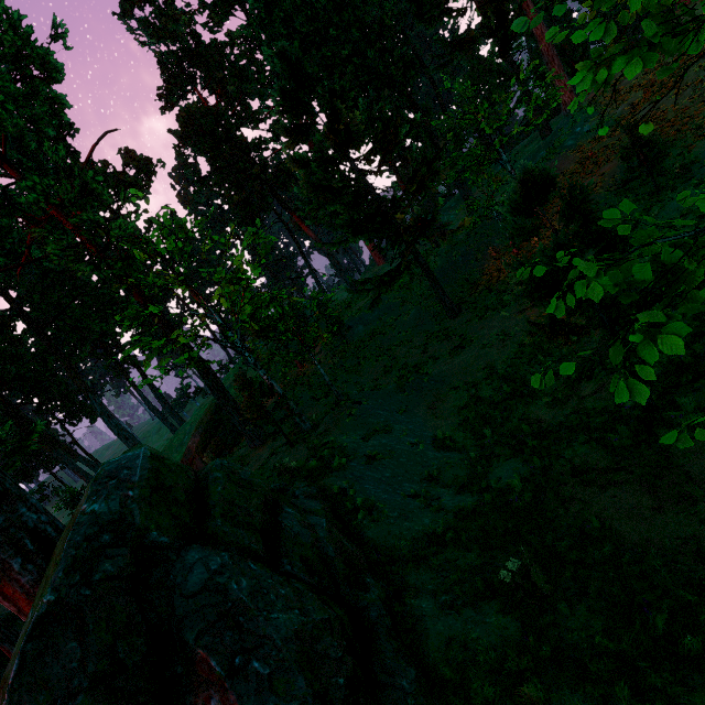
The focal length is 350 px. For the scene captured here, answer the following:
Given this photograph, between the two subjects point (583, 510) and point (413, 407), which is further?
point (413, 407)

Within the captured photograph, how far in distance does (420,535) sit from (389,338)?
772 inches

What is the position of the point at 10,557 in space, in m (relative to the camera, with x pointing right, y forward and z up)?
(-6.58, 6.78, -3.95)

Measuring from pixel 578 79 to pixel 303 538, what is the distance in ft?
23.4

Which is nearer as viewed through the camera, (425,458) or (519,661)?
(519,661)

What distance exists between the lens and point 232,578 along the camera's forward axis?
4.63 metres

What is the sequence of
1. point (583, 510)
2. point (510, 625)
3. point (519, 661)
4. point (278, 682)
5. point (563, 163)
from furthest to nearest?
point (563, 163) → point (583, 510) → point (510, 625) → point (519, 661) → point (278, 682)

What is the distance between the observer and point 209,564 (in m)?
4.79

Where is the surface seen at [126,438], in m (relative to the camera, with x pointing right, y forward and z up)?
(-21.43, 33.38, -8.19)

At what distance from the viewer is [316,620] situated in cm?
433

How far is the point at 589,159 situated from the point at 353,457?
25879mm

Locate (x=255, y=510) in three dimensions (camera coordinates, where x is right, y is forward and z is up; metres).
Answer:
(-1.71, 6.20, -2.78)

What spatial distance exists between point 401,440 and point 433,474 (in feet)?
7.38

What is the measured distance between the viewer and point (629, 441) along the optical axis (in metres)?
7.32

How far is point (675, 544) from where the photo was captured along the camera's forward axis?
528 cm

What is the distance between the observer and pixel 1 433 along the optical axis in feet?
40.8

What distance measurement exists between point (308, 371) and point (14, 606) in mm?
20746

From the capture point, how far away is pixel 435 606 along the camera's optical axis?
5.53 m

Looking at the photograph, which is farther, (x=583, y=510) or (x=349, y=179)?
(x=349, y=179)

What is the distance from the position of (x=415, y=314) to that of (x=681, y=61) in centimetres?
2252

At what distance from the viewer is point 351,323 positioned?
30141mm

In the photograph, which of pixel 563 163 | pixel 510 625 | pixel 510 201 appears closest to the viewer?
pixel 510 625

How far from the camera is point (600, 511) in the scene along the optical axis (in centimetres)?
632
